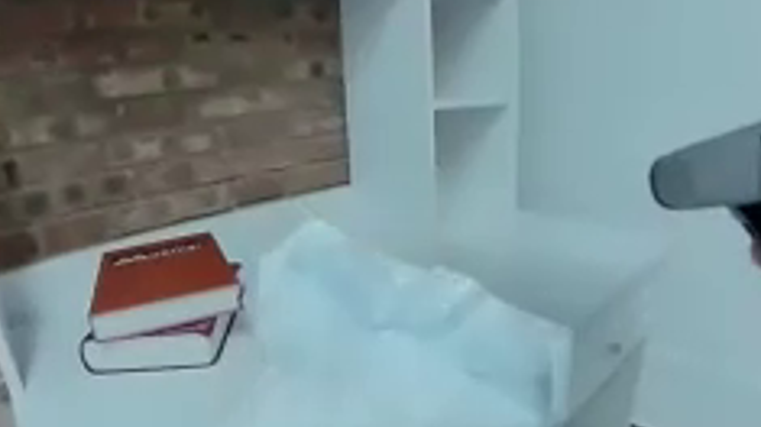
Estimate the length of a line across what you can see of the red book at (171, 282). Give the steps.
True size ≈ 17.3 cm
Edges: (92, 300), (234, 268)
Size in pixels = √((234 − 92)² + (300 − 268)²) = 146 px
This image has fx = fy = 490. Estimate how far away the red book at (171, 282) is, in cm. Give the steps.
Distance from the camera = focal length × true size / size in pixels = 490 × 17.3 / 146 = 58.1 cm
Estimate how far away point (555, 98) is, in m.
1.206
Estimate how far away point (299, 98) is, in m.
0.998
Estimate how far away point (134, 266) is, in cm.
61.1
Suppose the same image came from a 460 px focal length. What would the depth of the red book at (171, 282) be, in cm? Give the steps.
Distance from the camera = focal length × true size / size in pixels = 460 × 17.3 / 146 = 54.5 cm
